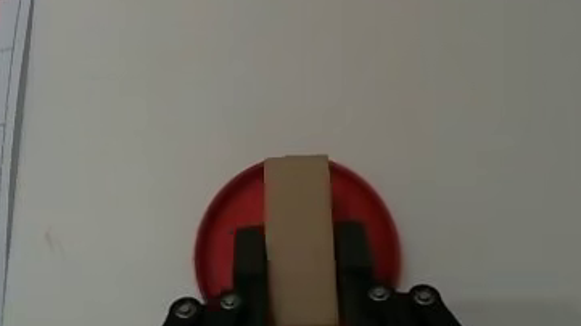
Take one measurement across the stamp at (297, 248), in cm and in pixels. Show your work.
True size ≈ 1.7 cm
Endpoints: (265, 250), (333, 246)
Size in pixels = √((333 - 265)² + (250 - 246)²) = 68 px
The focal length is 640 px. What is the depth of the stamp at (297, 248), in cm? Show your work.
Distance = focal length × true size / size in pixels = 640 × 1.7 / 68 = 16.0 cm
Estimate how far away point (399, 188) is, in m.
0.219
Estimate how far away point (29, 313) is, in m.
0.205
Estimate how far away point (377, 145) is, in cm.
22.8
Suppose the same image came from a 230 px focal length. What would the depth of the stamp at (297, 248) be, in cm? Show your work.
Distance = focal length × true size / size in pixels = 230 × 1.7 / 68 = 5.8 cm
